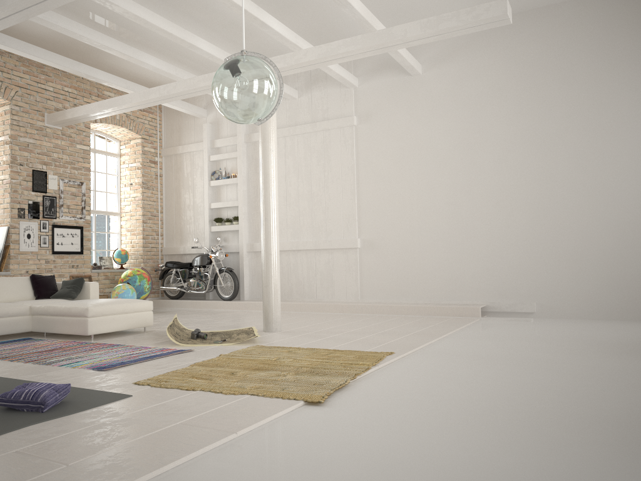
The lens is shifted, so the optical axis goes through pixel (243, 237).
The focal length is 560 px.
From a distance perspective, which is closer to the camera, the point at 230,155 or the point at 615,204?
the point at 615,204

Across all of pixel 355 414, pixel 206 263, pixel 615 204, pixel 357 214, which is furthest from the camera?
pixel 206 263

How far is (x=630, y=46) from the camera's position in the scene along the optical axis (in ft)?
26.2

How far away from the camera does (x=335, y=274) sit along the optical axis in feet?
33.9

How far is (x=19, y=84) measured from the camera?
9.65 meters

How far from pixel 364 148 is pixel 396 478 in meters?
8.41

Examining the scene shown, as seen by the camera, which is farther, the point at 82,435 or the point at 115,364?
the point at 115,364

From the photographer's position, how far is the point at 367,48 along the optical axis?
22.4 ft

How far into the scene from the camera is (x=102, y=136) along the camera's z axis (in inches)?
477

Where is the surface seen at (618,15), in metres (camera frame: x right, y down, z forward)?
(5.44, -3.22, 8.09)

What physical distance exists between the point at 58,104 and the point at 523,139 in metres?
8.01

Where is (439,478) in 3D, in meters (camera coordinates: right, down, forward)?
(0.80, 0.98, 2.28)

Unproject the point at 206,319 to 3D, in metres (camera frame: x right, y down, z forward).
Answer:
(-0.61, 1.34, 9.12)

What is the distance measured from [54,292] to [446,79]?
23.6 ft

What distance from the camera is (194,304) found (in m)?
11.4

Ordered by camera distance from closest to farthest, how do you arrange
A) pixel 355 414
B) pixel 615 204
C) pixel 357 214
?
pixel 355 414 → pixel 615 204 → pixel 357 214

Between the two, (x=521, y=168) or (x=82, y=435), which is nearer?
(x=82, y=435)

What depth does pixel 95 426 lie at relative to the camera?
3050 millimetres

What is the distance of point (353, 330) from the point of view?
728cm

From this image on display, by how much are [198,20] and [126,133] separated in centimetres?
386

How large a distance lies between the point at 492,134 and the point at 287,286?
14.8 ft

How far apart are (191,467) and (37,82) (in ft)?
29.8

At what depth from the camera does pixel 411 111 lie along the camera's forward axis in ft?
31.8
